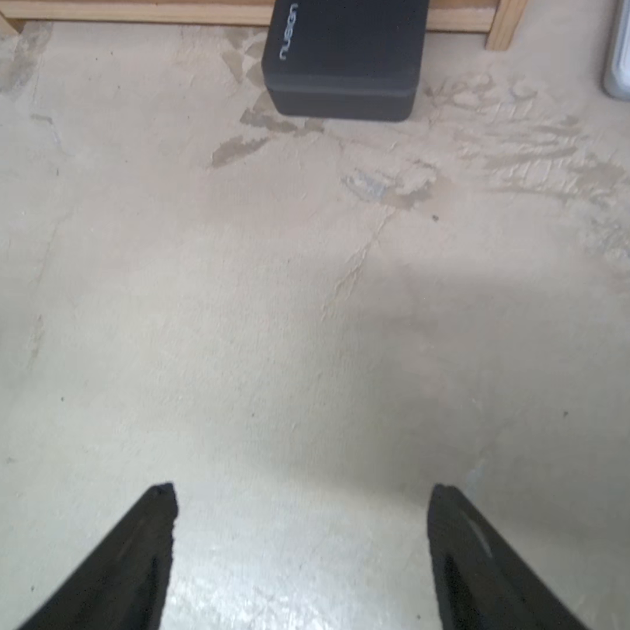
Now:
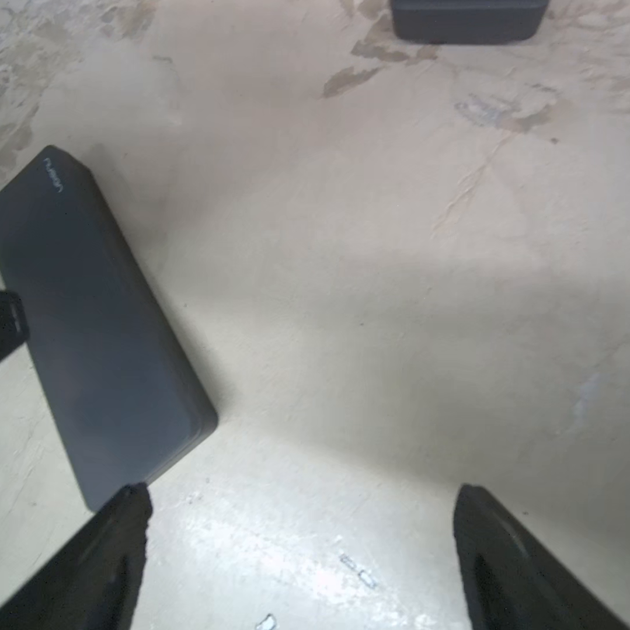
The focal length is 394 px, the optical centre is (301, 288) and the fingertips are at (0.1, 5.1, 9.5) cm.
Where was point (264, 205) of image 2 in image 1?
[150, 284]
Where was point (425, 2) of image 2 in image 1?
[297, 84]
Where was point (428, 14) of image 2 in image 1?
[302, 95]
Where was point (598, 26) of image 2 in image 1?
[471, 105]
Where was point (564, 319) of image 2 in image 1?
[450, 402]
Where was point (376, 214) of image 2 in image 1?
[266, 293]
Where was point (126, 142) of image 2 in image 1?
out of view
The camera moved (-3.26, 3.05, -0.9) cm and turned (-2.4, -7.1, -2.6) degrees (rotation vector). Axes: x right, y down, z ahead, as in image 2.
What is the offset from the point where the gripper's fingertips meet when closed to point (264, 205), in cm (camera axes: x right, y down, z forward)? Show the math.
Match in image 1: (150, 284)
Lens distortion: small
Corrected for the turn = (150, 284) rotated by (2.4, 7.1, 2.6) degrees = (204, 262)
Disparity in x = 204 - 264 = -60 px
Pixels from centre = 204 - 301 = -97 px
Depth = (focal length * move right - pixels from centre * move ahead) / disparity = (394 * (-3.26) - (-97) * (-0.9)) / (-60) = (-1284.44 - 87.3) / (-60) = -1371.74 / (-60) = 22.9 cm
Right of the camera ~ -2.1 cm
Down from the camera ~ -4.5 cm
From the fingertips = (right, down, depth) - fingertips = (-2.1, -4.5, 22.9) - (0.1, 5.1, 9.5) = (-2.2, -9.6, 13.4) cm
Between the fingers? no
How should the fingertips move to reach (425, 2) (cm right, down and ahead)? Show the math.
Match in image 1: (297, 84)
Lens distortion: small
Corrected for the turn = (297, 84) rotated by (2.4, 7.1, 2.6) degrees = (356, 62)
Disparity in x = 356 - 425 = -69 px
Pixels from centre = 356 - 301 = 55 px
Depth = (focal length * move right - pixels from centre * move ahead) / disparity = (394 * (-3.26) - 55 * (-0.9)) / (-69) = (-1284.44 - (-49.5)) / (-69) = -1234.94 / (-69) = 17.9 cm
Right of the camera ~ 5.6 cm
Down from the camera ~ -12.2 cm
From the fingertips = (right, down, depth) - fingertips = (5.6, -12.2, 17.9) - (0.1, 5.1, 9.5) = (5.5, -17.3, 8.4) cm
Between the fingers? no
